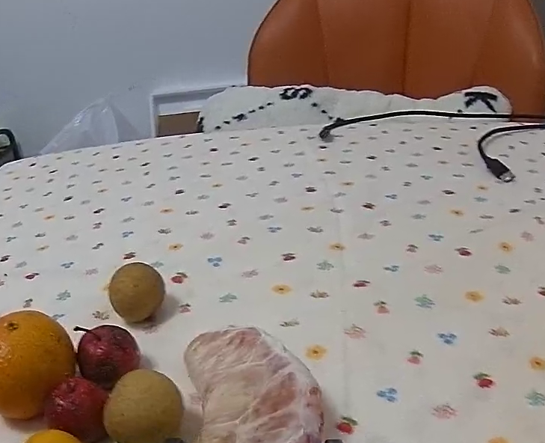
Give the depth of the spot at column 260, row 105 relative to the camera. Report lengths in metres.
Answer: 0.831 m or so.
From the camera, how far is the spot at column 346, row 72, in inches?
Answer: 35.2 in from the camera.
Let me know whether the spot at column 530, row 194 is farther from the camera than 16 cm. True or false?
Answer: true
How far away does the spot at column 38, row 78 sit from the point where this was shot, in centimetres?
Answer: Somewhere near 168.6 cm.
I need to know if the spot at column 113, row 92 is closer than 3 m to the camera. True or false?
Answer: true
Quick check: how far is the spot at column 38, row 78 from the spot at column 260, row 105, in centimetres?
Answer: My estimate is 117.1 cm.
